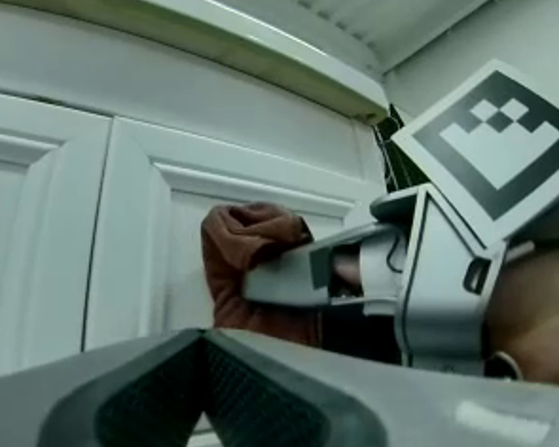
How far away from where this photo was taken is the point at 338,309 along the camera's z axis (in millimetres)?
143

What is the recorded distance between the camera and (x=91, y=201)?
15.9 cm

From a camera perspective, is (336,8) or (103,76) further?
(336,8)

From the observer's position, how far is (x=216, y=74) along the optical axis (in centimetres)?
25.5

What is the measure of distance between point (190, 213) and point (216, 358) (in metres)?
0.133

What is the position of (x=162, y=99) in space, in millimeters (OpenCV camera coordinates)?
(-95, -105, 210)

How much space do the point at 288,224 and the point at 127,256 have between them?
0.348ft

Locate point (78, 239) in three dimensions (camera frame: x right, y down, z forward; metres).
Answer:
(-0.124, 0.014, 0.150)

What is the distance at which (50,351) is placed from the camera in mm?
128

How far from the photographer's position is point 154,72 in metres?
0.210

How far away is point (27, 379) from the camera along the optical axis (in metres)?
0.054

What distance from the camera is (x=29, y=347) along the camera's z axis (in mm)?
120

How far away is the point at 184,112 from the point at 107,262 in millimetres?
141

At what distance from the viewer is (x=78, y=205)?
0.502 ft

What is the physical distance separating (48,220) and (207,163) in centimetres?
12.8

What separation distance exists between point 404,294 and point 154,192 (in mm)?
165

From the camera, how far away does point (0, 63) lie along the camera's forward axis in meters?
0.123

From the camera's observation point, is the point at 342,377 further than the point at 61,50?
No

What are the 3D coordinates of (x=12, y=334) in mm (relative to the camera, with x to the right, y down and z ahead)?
(-148, 73, 116)

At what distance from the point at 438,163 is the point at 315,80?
0.246m

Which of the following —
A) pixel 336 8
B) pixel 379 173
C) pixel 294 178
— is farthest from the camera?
pixel 336 8

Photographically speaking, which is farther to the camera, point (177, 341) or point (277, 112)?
point (277, 112)

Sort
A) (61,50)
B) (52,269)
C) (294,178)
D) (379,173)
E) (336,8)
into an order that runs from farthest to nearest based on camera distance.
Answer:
(336,8) > (379,173) > (294,178) > (61,50) > (52,269)
